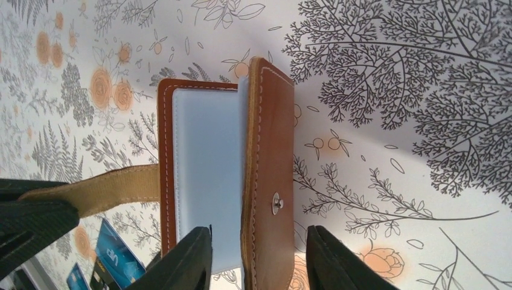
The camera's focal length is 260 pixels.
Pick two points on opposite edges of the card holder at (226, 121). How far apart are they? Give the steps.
True size ≈ 6.9 cm
Edges: (160, 174), (292, 173)
Size in pixels = √((292 − 160)² + (174 − 173)²) = 132 px
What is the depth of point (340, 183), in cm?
14.3
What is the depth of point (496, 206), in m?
0.109
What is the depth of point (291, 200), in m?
0.152
